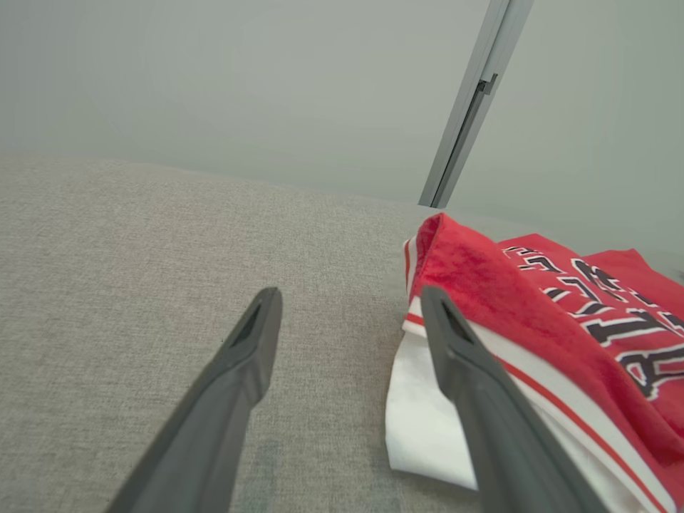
* **depth reading for the sleeve at 431,427:** 146 mm.
* **the sleeve at 431,427 distance from the surface at 400,48:** 572 mm.
* **the surface at 400,48 depth value:** 549 mm.
